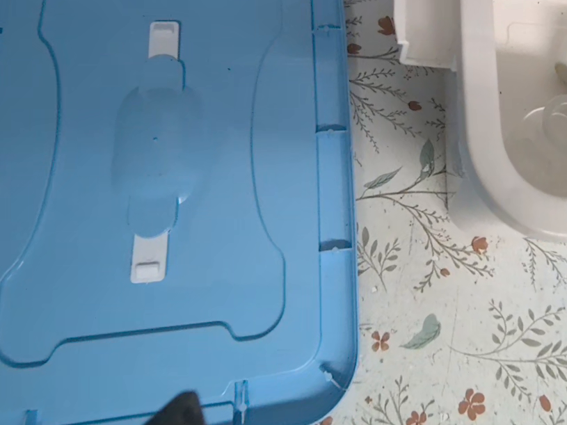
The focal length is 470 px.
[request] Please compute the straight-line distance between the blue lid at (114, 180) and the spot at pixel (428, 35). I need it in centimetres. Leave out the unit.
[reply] 22.8
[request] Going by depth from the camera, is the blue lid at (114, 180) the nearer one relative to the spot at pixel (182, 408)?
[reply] no
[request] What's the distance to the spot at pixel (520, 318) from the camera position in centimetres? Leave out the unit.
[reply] 29.1
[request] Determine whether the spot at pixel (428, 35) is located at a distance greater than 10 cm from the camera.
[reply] yes
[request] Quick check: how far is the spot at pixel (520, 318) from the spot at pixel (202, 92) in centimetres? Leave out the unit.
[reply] 25.8
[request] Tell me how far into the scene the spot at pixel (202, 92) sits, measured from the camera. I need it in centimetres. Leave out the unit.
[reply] 34.5
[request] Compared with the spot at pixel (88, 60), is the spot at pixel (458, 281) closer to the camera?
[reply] yes
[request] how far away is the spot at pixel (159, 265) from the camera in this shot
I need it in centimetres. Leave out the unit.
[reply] 32.6
